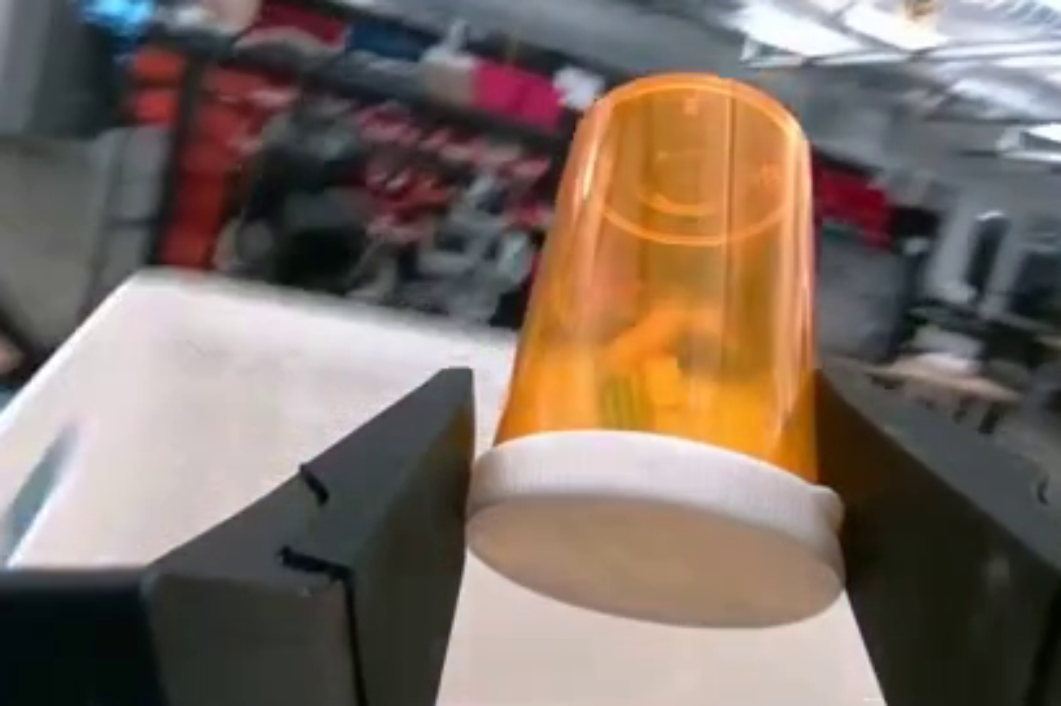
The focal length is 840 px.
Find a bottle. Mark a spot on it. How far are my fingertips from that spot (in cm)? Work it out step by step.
Where the fingertips would meet: at (638, 400), depth ≈ 10.9 cm
Bottle: at (662, 349), depth ≈ 9.1 cm
Ahead = object depth − fingertip depth = 9.1 − 10.9 = -1.8 cm
Right of the fingertips ≈ 0.1 cm
Down from the fingertips ≈ -0.9 cm
Distance = √(ahead² + right² + down²) = √((-1.8)² + 0.1² + (-0.9)²) = 2.0 cm
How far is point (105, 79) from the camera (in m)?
4.262
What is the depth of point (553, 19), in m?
4.487
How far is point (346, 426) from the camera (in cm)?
41.7
